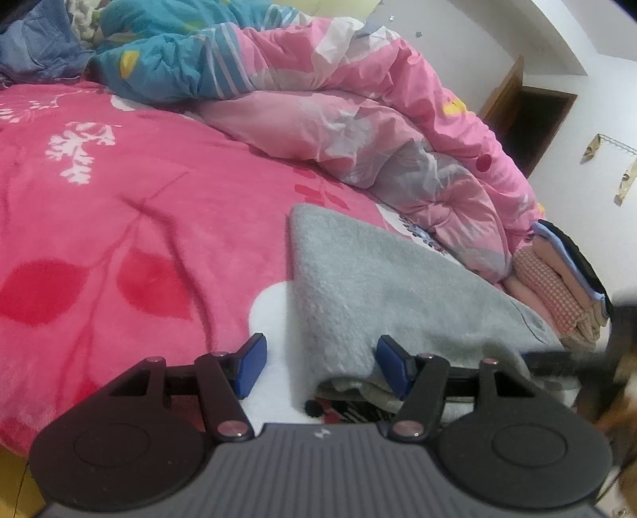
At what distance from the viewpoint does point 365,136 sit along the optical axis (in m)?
0.515

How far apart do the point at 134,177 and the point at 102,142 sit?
80mm

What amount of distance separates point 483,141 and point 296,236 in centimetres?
60.3

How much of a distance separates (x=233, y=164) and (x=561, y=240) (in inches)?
29.21

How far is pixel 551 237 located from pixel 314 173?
1.981 ft

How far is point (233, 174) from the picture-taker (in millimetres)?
322

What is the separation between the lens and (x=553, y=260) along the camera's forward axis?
0.573 meters

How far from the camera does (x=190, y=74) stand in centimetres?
35.5

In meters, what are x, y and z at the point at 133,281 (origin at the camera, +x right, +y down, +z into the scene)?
(-0.098, 0.005, 0.134)

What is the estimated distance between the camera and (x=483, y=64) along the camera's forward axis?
197.4cm

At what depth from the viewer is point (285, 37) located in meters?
0.402

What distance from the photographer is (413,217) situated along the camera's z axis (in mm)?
627

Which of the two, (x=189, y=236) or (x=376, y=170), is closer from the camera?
(x=189, y=236)

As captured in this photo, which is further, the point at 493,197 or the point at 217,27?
the point at 493,197

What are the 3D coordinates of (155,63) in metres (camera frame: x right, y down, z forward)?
(-0.255, -0.323, 0.321)

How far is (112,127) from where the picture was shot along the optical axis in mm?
248

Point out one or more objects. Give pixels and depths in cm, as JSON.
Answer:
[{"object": "grey garment", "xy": [382, 287], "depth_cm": 23.1}]
